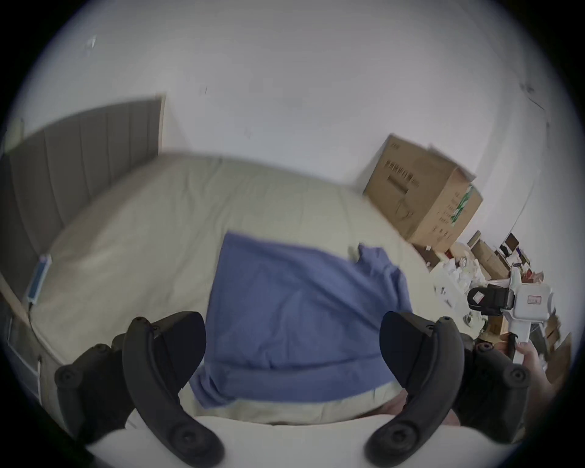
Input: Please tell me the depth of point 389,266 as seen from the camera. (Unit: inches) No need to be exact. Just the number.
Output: 20
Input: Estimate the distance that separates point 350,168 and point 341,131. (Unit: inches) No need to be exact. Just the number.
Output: 11
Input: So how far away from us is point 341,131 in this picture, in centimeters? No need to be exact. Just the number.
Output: 96
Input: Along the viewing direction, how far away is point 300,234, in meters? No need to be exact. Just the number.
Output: 0.56
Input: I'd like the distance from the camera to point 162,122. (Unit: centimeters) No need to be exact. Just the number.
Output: 73
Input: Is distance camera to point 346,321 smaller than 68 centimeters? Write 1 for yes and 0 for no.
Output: 1
